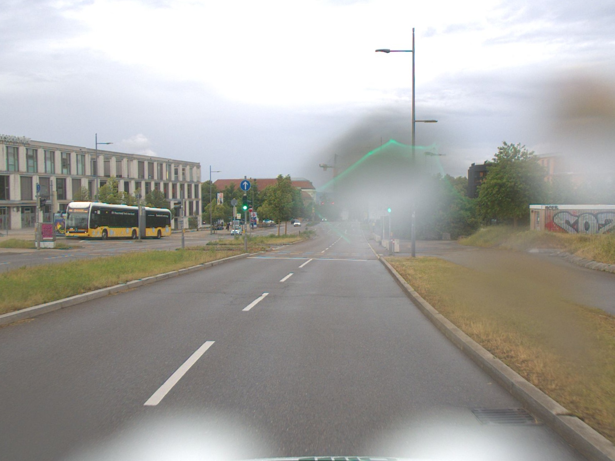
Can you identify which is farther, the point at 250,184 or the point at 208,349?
the point at 250,184

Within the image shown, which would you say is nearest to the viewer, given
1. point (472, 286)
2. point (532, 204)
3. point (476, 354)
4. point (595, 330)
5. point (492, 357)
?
point (492, 357)

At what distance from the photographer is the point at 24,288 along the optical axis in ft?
42.9

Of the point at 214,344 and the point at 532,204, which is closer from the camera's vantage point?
the point at 214,344

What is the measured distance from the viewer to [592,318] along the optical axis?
9324 mm

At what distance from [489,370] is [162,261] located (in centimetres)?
1606

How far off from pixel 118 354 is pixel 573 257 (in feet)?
68.9

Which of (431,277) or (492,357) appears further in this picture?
(431,277)

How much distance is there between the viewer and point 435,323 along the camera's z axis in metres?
9.87

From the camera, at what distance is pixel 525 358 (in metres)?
6.80

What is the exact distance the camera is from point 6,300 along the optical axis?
10.5 meters

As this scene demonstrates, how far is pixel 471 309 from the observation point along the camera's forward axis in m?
10.6

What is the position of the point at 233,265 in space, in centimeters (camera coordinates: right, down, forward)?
(-271, 122, 2279)

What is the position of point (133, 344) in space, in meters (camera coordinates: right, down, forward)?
(-2.21, 1.37, 7.91)

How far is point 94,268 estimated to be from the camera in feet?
58.3

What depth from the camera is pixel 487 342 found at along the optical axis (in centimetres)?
771

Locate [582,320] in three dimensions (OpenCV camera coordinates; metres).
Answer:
(4.12, 1.28, 9.25)

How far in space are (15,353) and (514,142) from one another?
46.0 metres

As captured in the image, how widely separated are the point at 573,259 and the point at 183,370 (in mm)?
20751

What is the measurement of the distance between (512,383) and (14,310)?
782 cm

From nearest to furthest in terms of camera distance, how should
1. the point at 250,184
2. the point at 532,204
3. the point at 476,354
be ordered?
the point at 476,354, the point at 250,184, the point at 532,204

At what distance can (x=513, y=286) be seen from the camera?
1376cm

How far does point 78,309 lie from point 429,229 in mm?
59318
